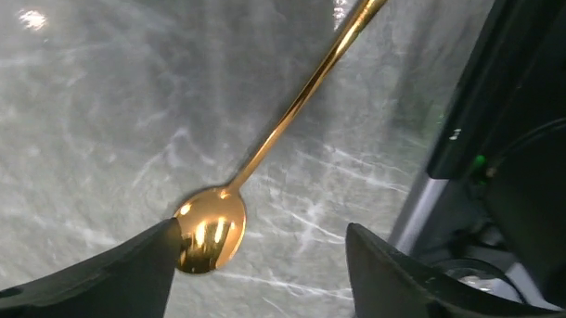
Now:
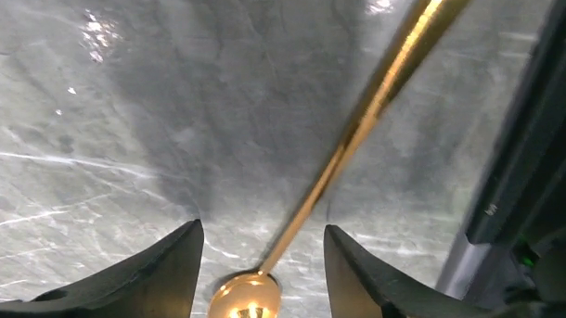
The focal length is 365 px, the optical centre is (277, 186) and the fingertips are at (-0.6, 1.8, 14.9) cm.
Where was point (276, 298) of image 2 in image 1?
[241, 223]
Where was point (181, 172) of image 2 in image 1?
[190, 31]
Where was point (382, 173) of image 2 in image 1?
[375, 71]
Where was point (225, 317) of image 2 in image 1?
[192, 229]
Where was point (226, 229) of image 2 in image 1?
[214, 120]
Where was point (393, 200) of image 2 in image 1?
[377, 108]
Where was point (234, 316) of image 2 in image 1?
[200, 231]
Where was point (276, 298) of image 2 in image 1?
[240, 224]
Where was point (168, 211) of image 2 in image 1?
[162, 82]
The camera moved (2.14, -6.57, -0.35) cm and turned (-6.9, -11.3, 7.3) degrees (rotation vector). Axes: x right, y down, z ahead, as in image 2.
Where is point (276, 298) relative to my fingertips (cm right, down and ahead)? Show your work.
Match in image 1: (241, 223)
Lens distortion: small
Without the rotation = (241, 223) rotated by (6.9, 11.3, -7.3) degrees = (315, 179)
Shift in y = 179 - 298 = -119 px
Pixels from centre = 179 - 186 = -7 px
Depth = (focal length * move down - pixels from centre * move ahead) / shift = (365 * (-6.57) - (-7) * (-0.35)) / (-119) = (-2398.05 - 2.45) / (-119) = -2400.5 / (-119) = 20.2 cm
Right of the camera = (x - centre x) * depth / focal length = (276 - 277) * 20.2 / 365 = -0.1 cm
Down from the camera = (y - centre y) * depth / focal length = (298 - 186) * 20.2 / 365 = 6.2 cm
Offset = (right, down, depth) - fingertips = (-0.1, 6.2, 20.2) - (-0.6, 1.8, 14.9) = (0.5, 4.4, 5.3) cm
Is that point where the fingertips would close? no
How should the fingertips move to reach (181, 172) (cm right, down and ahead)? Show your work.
Match in image 1: (190, 31)
Lens distortion: small
Without the rotation = (190, 31) rotated by (6.9, 11.3, -7.3) degrees = (238, -9)
Shift in y = -9 - 172 = -181 px
Pixels from centre = -9 - 186 = -195 px
Depth = (focal length * move down - pixels from centre * move ahead) / shift = (365 * (-6.57) - (-195) * (-0.35)) / (-181) = (-2398.05 - 68.25) / (-181) = -2466.3 / (-181) = 13.6 cm
Right of the camera = (x - centre x) * depth / focal length = (181 - 277) * 13.6 / 365 = -3.6 cm
Down from the camera = (y - centre y) * depth / focal length = (172 - 186) * 13.6 / 365 = -0.5 cm
Offset = (right, down, depth) - fingertips = (-3.6, -0.5, 13.6) - (-0.6, 1.8, 14.9) = (-3.0, -2.3, -1.3) cm
Is that point where the fingertips would close? no
